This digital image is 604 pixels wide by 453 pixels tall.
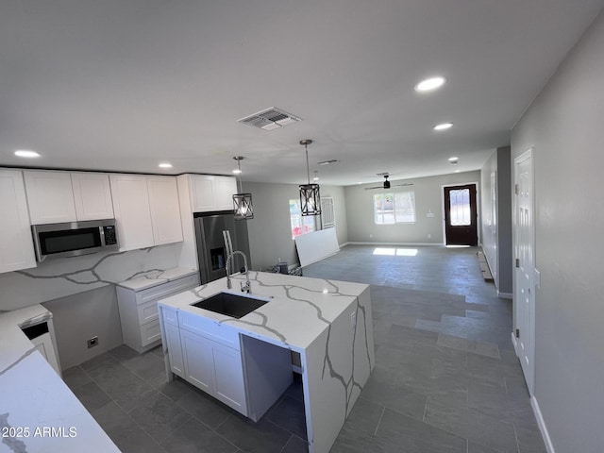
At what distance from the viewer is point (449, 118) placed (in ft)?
7.13

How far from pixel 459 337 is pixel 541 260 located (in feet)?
5.66

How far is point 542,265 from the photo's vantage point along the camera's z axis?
181 cm

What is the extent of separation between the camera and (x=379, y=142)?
290cm

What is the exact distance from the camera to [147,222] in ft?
12.0

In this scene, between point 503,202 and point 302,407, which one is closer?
point 302,407

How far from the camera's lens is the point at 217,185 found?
423 cm

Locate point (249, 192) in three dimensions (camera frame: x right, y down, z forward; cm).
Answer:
(-121, -79, 584)

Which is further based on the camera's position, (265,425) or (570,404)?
(265,425)

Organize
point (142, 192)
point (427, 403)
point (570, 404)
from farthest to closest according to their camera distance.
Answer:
point (142, 192) > point (427, 403) > point (570, 404)

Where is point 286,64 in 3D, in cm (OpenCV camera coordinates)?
(-7, -75, 117)

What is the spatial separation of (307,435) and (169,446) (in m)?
1.09

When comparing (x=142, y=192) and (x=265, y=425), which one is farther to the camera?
(x=142, y=192)

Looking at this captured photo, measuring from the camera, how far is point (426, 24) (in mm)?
963

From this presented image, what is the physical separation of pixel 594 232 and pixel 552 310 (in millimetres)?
803

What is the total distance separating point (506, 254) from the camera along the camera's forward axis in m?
3.92

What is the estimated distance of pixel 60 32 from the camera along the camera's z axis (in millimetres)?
842

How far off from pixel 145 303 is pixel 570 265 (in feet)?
13.5

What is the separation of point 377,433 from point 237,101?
257 cm

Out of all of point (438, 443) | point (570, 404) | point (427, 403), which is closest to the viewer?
point (570, 404)

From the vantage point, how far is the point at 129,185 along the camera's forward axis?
11.4 ft

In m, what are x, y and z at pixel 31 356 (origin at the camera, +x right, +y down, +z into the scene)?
(-1.95, 0.94, 1.83)

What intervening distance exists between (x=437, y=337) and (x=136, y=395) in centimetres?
343
